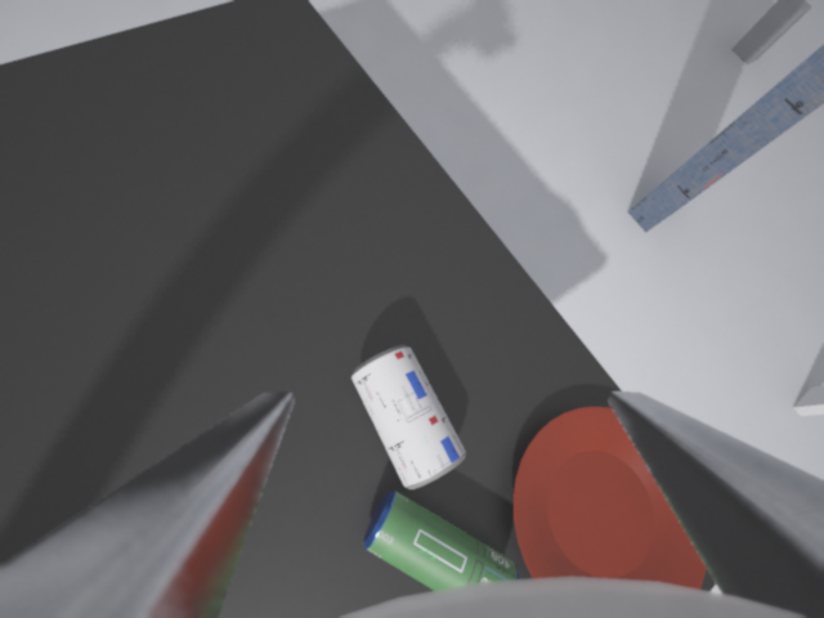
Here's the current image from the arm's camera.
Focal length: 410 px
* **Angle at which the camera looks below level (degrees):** 68
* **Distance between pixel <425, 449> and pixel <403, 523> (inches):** 2.5
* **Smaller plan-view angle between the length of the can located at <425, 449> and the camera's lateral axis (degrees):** 62
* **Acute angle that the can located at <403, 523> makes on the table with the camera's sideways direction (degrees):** 29
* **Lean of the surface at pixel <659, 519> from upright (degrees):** 71
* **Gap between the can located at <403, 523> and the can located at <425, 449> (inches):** 0.3
